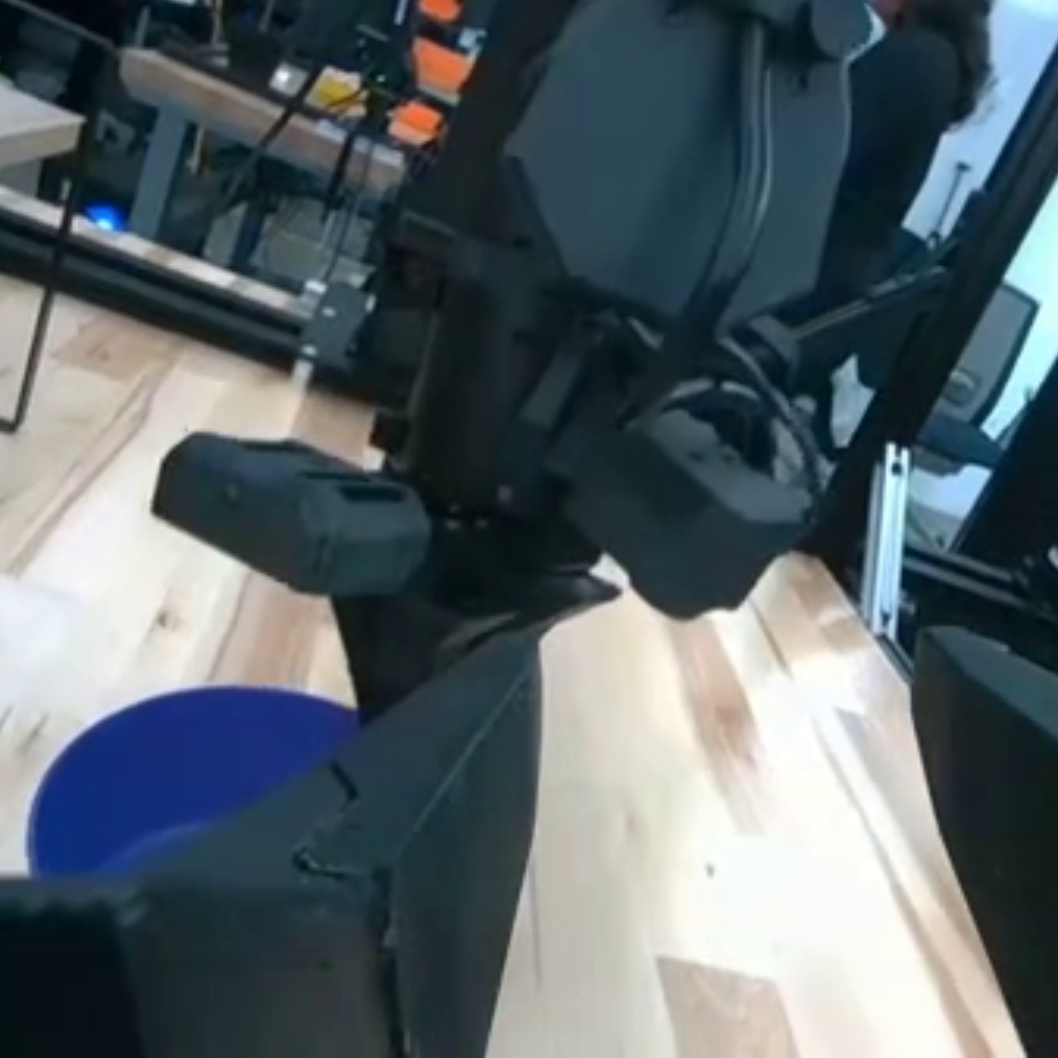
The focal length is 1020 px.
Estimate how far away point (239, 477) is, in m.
0.216
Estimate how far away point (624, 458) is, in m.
0.254
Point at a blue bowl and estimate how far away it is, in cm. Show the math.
Pixel: (195, 749)
Endpoints: (29, 841), (299, 696)
Span in the image = √((299 − 29)² + (841 − 696)²) = 306 px
Physical span ≈ 8.6 cm
Distance = focal length × physical span / span in the image = 1020 × 8.6 / 306 = 28.7 cm
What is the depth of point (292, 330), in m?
0.739
